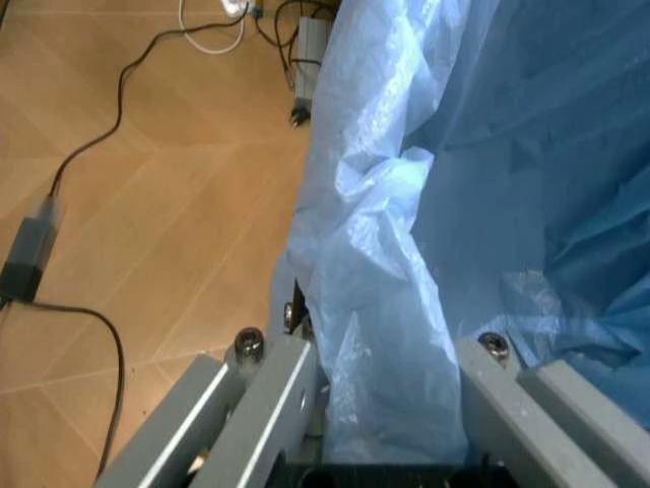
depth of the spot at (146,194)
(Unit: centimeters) 76
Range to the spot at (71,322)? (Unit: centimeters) 64
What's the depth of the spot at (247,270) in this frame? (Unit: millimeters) 730
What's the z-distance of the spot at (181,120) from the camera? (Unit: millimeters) 845
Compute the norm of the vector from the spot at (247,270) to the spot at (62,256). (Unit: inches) 15
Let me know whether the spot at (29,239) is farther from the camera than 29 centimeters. yes
